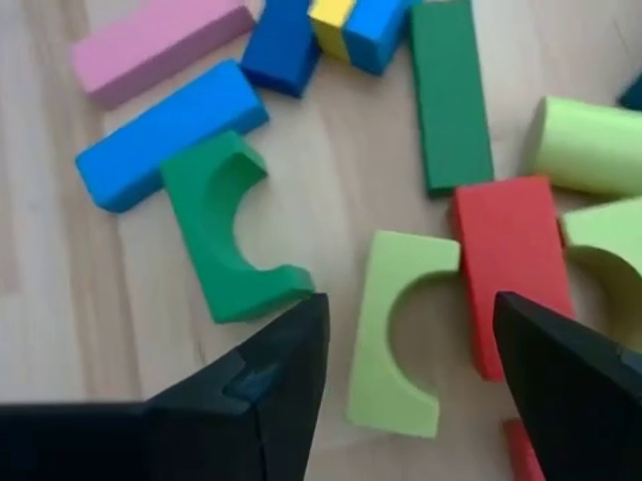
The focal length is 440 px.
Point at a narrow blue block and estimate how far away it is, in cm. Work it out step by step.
Position in the image: (216, 104)
Edges: (89, 190), (250, 87)
Size in the image = sqrt((250 - 89)^2 + (190 - 87)^2) = 191 px
Actual size: about 7.4 cm
Distance = focal length * actual size / size in the image = 440 * 7.4 / 191 = 17.0 cm
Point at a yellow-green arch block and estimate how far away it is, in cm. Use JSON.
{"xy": [391, 406], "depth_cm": 13.1}
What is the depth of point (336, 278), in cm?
16.7
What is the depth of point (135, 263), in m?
0.177
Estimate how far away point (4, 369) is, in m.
0.177
